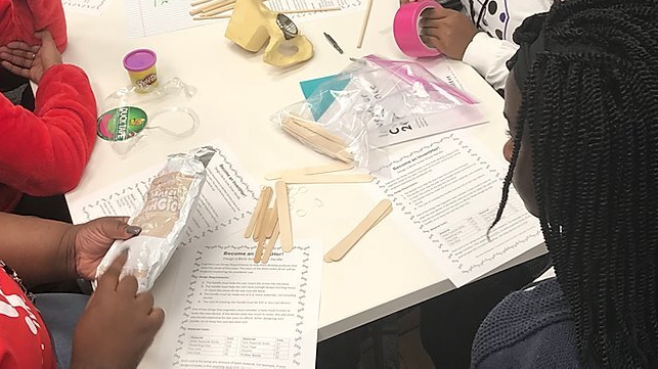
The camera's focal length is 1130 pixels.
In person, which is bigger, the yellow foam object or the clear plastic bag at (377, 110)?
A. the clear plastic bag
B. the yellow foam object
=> A
